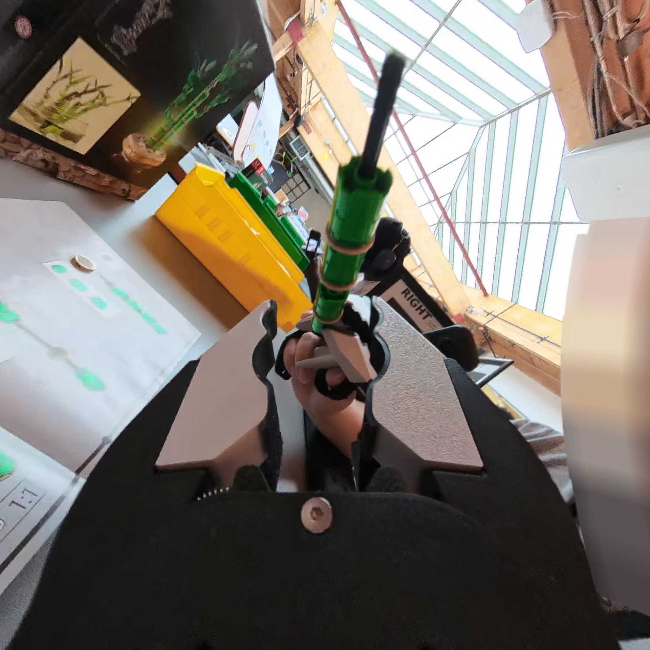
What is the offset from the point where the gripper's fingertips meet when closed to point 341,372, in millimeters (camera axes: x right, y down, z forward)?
(13, 53, 65)

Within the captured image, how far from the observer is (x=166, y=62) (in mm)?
254

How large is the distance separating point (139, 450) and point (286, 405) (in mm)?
350

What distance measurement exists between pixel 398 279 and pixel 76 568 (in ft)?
2.276

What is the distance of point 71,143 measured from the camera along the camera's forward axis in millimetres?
257

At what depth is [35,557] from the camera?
113 mm

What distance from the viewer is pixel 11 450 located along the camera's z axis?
0.391 ft

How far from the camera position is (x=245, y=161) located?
3.900ft

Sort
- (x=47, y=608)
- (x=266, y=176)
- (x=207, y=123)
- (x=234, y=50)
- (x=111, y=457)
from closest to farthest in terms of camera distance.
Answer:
1. (x=47, y=608)
2. (x=111, y=457)
3. (x=234, y=50)
4. (x=207, y=123)
5. (x=266, y=176)

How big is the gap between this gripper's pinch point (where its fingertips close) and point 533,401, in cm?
571.4

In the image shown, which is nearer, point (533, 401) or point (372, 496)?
point (372, 496)

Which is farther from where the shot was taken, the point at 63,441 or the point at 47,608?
the point at 63,441

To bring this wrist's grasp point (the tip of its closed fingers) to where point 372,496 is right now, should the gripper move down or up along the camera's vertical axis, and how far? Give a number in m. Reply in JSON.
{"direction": "down", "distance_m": 0.047}

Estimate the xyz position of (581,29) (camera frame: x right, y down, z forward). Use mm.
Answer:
(1613, -1860, 1715)

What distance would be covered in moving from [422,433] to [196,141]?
0.451 metres

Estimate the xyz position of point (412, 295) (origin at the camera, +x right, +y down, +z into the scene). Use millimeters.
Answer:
(217, -74, 676)

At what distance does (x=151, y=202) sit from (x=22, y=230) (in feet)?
0.876

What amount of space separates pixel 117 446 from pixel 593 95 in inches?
119.70

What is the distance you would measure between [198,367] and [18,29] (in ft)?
0.965

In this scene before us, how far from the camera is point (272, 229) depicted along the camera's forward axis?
0.725 metres

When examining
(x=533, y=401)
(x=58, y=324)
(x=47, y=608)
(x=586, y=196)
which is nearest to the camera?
(x=47, y=608)

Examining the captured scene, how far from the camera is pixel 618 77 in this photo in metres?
1.823

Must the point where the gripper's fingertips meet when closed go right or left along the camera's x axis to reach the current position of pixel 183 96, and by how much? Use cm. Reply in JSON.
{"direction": "left", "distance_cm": 15.2}

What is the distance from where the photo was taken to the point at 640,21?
172.0 cm

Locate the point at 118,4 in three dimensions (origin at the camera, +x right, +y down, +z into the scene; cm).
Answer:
(-15.1, -23.4, 19.9)

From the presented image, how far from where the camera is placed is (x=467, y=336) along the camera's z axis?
0.830 ft

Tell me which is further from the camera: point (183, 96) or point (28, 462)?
point (183, 96)
